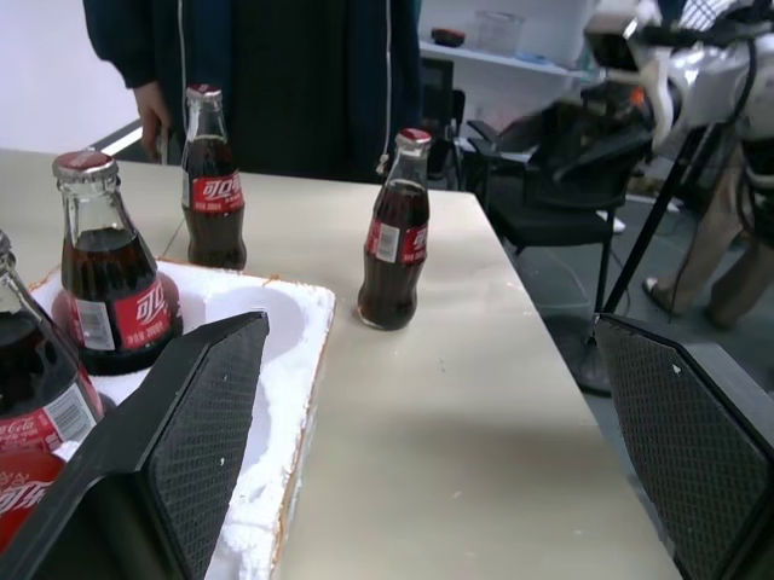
Operator: How long is the red-capped bottle seen at (396, 242), measured along its longest visible side?
Robot: 176 millimetres.
Operator: How far away from the viewer does the red-capped bottle seen at (396, 242) sit?
Robot: 399 millimetres.
Operator: Could you tell me whether the red-capped bottle seen at (396, 242) would fit into a gap 30 millimetres wide? (yes/no)
Robot: No.
